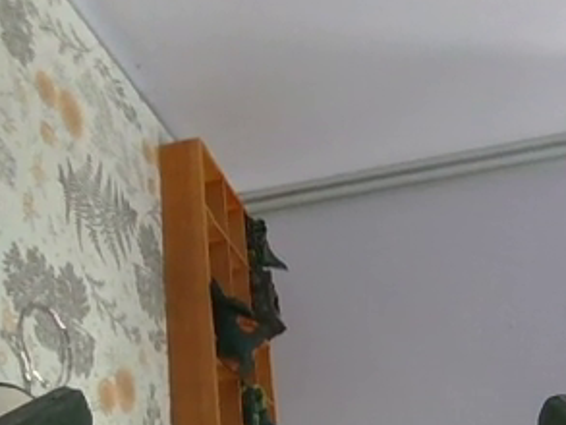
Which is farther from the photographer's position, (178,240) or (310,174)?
(310,174)

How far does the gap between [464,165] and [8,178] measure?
0.743 m

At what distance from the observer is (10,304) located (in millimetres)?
501

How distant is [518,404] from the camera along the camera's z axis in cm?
98.4

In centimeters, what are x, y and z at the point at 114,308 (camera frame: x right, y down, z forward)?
(-14.7, 8.4, 66.0)

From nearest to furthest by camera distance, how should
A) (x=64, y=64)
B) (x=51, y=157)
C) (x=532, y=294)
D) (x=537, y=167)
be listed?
(x=51, y=157)
(x=64, y=64)
(x=532, y=294)
(x=537, y=167)

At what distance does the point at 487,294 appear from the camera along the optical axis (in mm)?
1053

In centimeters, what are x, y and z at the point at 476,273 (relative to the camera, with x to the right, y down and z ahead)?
(27.8, 8.8, 106.9)

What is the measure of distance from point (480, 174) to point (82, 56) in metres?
0.637

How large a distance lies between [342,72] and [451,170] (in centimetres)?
29.4

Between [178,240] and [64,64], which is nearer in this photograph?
[64,64]

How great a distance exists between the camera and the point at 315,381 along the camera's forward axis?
1.057 m

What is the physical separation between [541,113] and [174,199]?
52.4 centimetres

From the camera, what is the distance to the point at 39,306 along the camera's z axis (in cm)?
53.7

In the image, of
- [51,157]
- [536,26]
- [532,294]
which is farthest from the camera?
[532,294]

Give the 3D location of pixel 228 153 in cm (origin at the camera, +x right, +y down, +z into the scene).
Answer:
(-7.3, -7.9, 106.0)

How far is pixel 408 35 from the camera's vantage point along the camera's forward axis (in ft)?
2.815

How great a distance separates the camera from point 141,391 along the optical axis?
2.222 ft

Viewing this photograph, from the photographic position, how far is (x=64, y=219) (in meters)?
0.605

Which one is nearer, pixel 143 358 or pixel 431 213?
pixel 143 358

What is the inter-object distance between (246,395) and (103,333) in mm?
248

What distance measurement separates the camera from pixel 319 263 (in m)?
1.128

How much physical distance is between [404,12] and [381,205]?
0.379 metres
